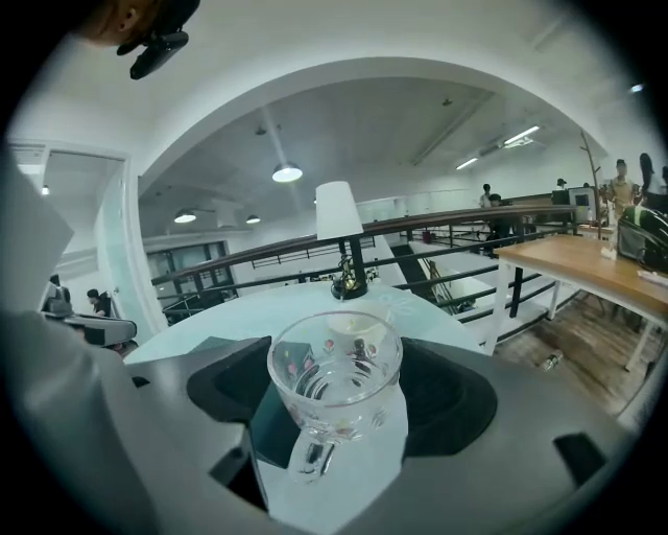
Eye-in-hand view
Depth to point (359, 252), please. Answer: 0.89 meters.
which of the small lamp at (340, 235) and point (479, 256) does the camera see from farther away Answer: Point (479, 256).
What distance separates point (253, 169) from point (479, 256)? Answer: 5.84 meters.
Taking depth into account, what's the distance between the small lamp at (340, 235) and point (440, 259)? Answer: 4.60 meters.
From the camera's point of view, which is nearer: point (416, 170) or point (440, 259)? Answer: Point (440, 259).
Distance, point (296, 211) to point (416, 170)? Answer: 4.78 meters.
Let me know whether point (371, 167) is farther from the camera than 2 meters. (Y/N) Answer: Y.
